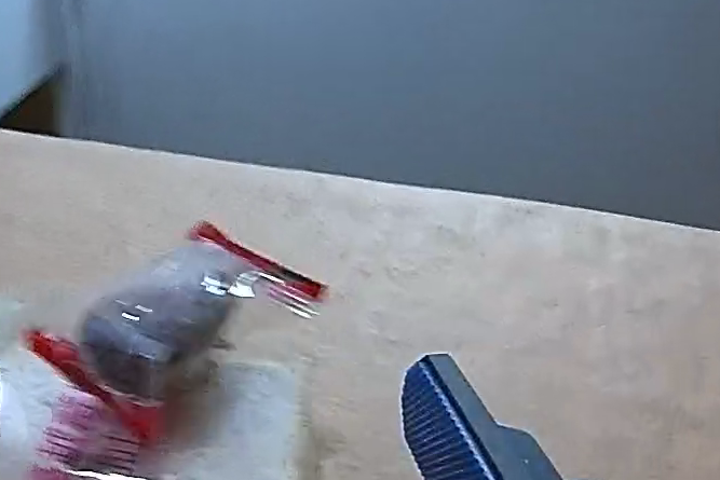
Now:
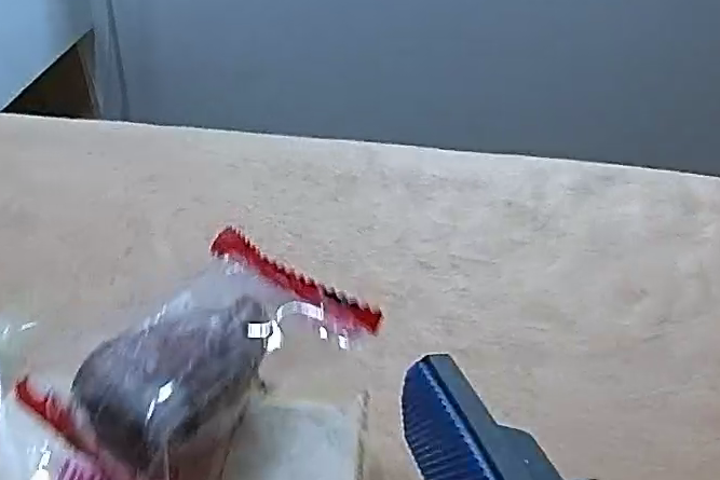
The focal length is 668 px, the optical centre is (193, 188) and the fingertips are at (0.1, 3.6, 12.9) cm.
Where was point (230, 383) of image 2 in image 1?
[207, 331]
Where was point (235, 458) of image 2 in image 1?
[203, 399]
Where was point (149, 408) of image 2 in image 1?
[142, 343]
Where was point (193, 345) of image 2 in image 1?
[177, 298]
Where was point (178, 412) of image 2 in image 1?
[165, 348]
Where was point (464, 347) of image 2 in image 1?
[399, 339]
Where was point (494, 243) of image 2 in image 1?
[425, 259]
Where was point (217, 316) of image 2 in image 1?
[197, 279]
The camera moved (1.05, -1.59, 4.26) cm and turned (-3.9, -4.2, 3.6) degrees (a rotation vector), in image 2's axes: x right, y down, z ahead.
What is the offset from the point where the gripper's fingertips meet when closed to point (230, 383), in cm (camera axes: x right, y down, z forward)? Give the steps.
In image 1: (207, 331)
Lens distortion: small
With the camera's turn undone = (207, 331) rotated by (3.9, 4.2, -3.6) degrees = (263, 282)
Shift in y = 282 − 383 = -101 px
Pixels from centre = 282 − 188 = 94 px
Depth = (focal length × move down − pixels from centre × move ahead) / shift = (668 × (-1.59) − 94 × 4.26) / (-101) = (-1062.12 − 400.44) / (-101) = -1462.56 / (-101) = 14.5 cm
Right of the camera ≈ 0.8 cm
Down from the camera ≈ 4.4 cm
Offset = (right, down, depth) − fingertips = (0.8, 4.4, 14.5) − (0.1, 3.6, 12.9) = (0.7, 0.8, 1.6) cm
Would closing now pinch that exact spot? maybe
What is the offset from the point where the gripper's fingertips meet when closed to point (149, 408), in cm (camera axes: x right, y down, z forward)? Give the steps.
In image 1: (142, 343)
Lens distortion: small
With the camera's turn undone = (142, 343) rotated by (3.9, 4.2, -3.6) degrees = (200, 297)
Shift in y = 297 − 408 = -111 px
Pixels from centre = 297 − 188 = 109 px
Depth = (focal length × move down − pixels from centre × move ahead) / shift = (668 × (-1.59) − 109 × 4.26) / (-111) = (-1062.12 − 464.34) / (-111) = -1526.46 / (-111) = 13.8 cm
Right of the camera ≈ -1.0 cm
Down from the camera ≈ 4.7 cm
Offset = (right, down, depth) − fingertips = (-1.0, 4.7, 13.8) − (0.1, 3.6, 12.9) = (-1.1, 1.1, 0.9) cm
Would closing now pinch that exact spot? maybe
